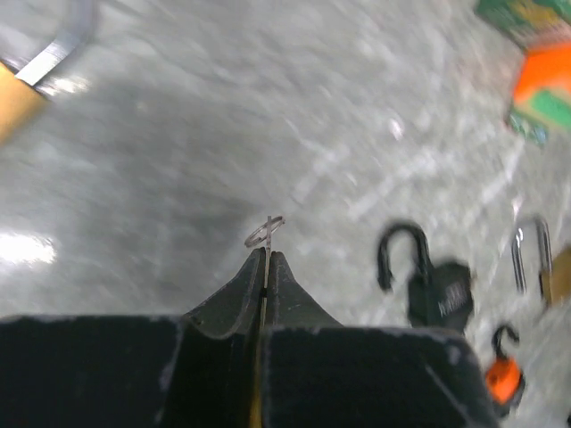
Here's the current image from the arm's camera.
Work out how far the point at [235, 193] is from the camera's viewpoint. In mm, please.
200 mm
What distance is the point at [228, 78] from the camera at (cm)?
18 cm
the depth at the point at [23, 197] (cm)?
15 cm
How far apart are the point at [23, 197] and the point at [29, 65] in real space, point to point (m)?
0.06 m
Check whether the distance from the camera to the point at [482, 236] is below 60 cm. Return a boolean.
True
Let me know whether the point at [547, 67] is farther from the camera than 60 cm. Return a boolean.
False
